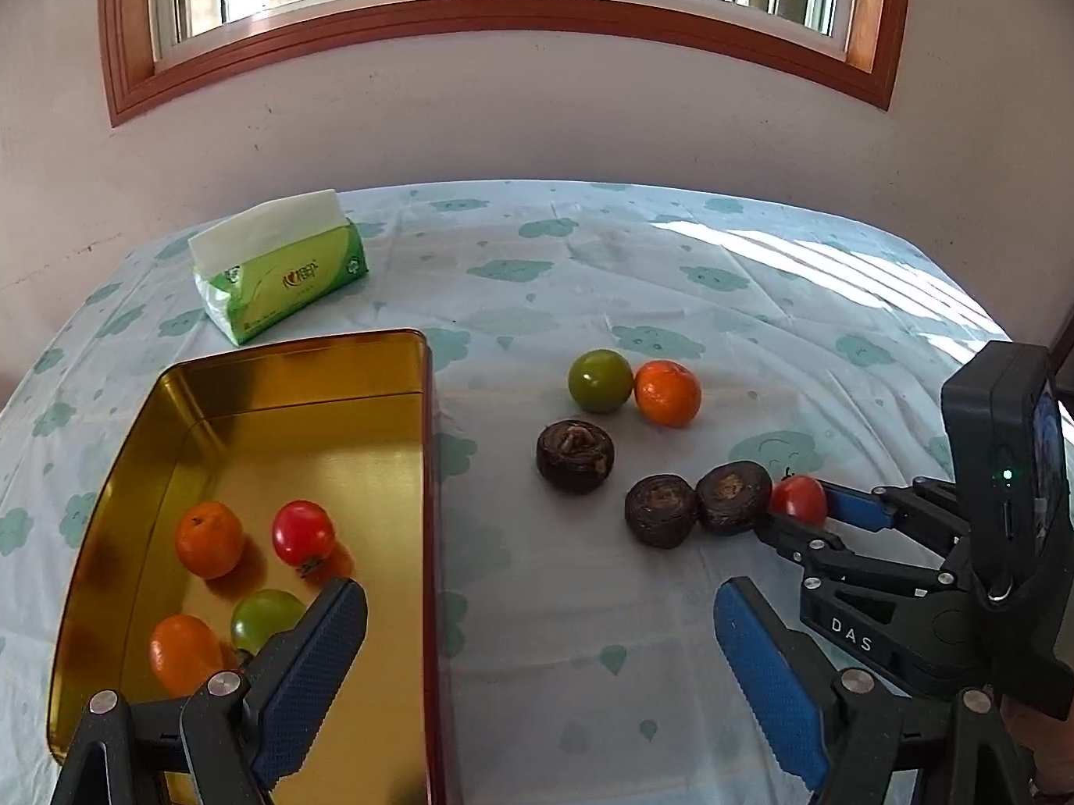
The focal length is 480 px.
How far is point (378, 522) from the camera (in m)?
0.225
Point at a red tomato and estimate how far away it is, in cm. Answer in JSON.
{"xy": [797, 496], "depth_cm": 21.1}
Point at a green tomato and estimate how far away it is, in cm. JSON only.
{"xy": [602, 379], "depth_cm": 26.0}
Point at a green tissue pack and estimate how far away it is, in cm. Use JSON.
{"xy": [285, 252], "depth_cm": 31.1}
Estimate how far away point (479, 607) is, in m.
0.201
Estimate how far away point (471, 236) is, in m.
0.439
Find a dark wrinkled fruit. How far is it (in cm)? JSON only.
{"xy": [662, 506], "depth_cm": 21.3}
